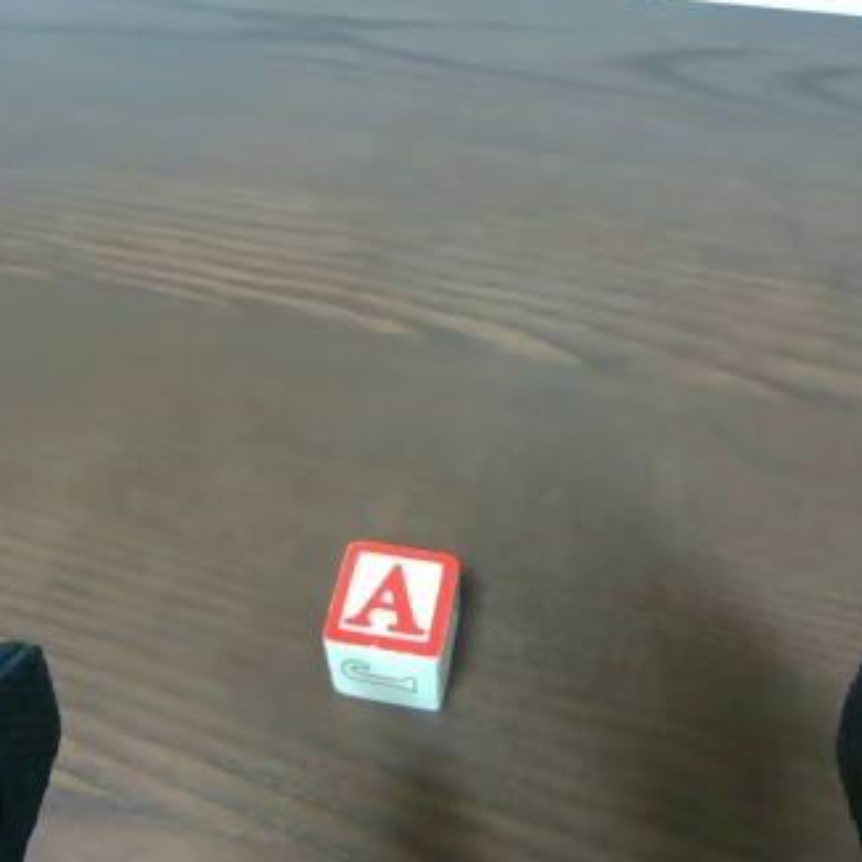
For alignment with the block located at [390, 635], the direction of travel is left.
The along-axis distance from the fingertips to the block located at [390, 635] works out to 3.7 inches.
